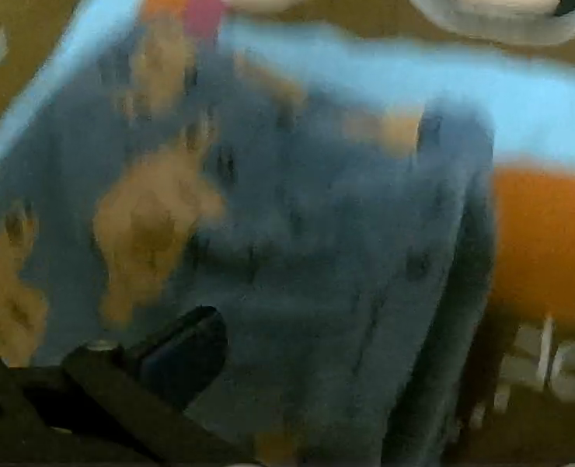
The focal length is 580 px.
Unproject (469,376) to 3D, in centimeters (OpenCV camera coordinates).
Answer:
(5.1, 4.2, 16.1)

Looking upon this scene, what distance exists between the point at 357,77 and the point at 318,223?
10.2 centimetres

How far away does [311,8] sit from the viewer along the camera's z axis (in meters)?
0.309

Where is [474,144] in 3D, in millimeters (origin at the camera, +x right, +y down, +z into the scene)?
(63, -30, 191)

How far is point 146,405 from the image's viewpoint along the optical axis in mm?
80

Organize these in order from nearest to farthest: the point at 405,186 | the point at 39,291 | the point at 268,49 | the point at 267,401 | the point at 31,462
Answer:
the point at 31,462 → the point at 267,401 → the point at 405,186 → the point at 39,291 → the point at 268,49

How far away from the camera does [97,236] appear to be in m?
0.216

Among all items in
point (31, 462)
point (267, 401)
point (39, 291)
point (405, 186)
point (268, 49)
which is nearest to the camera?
point (31, 462)

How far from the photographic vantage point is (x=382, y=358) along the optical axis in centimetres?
15.5

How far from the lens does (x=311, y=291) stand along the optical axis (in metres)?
0.173

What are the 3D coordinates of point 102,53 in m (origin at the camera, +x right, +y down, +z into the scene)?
(-0.094, -0.085, 0.271)

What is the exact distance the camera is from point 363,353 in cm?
15.7

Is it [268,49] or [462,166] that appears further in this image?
[268,49]

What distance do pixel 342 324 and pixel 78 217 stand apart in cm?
12.1

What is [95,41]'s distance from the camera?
34.6 cm

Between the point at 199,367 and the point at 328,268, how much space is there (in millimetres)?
66

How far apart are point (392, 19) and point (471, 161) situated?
0.132m

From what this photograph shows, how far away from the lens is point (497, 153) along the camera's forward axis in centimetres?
21.5

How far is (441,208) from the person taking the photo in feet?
0.571

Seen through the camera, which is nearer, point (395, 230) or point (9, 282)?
point (395, 230)

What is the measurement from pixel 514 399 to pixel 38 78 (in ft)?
1.071

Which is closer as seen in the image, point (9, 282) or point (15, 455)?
point (15, 455)

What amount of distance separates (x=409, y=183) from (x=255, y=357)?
0.238 ft
